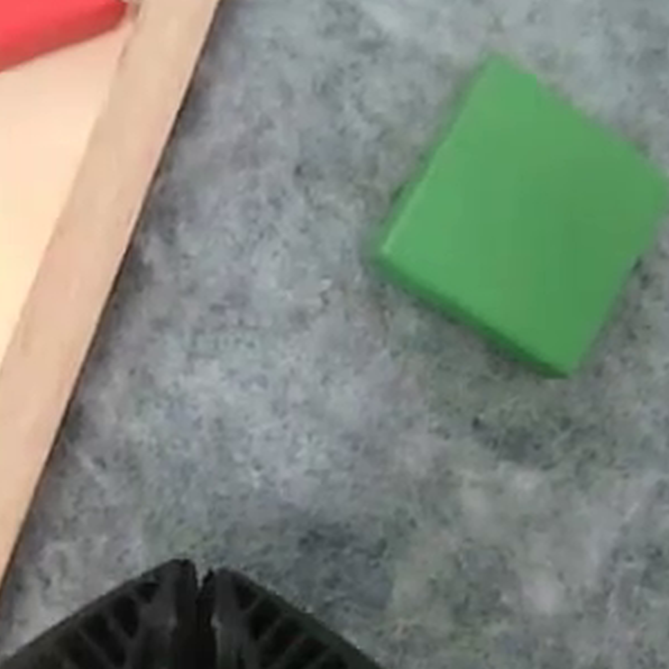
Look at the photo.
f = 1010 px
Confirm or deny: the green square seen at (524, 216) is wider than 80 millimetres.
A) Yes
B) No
B) No

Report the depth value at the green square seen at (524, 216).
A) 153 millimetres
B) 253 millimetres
A) 153 millimetres

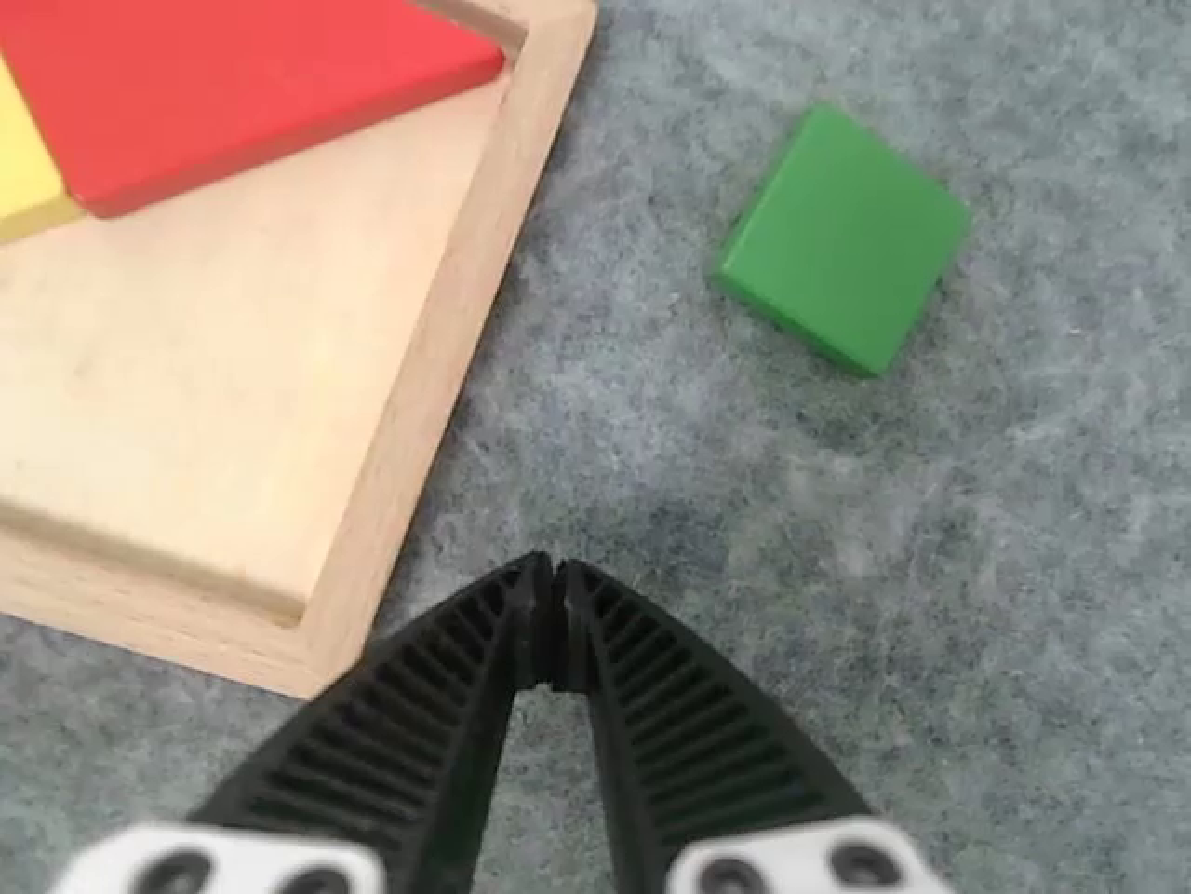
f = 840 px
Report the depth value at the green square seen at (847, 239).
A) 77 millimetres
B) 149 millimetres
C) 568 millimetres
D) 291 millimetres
B) 149 millimetres

